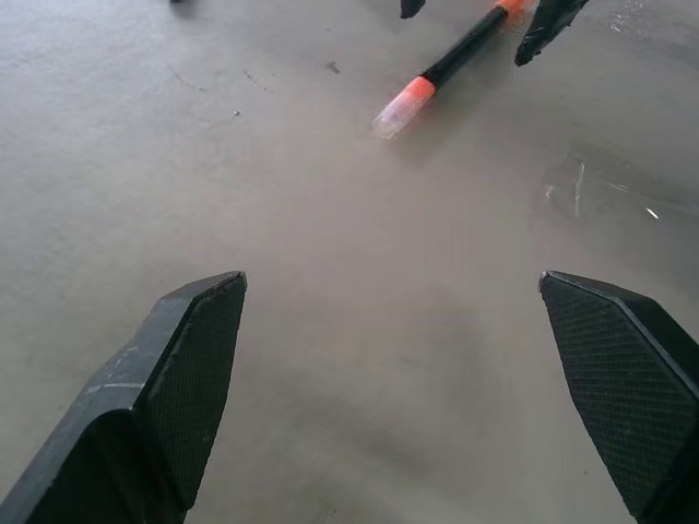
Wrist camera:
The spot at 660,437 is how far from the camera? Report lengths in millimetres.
That's 61 mm.
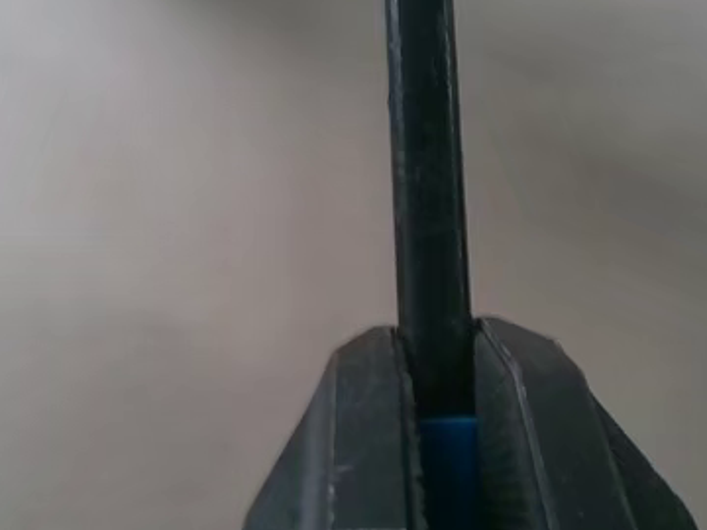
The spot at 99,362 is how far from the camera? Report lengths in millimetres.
That's 118 mm.
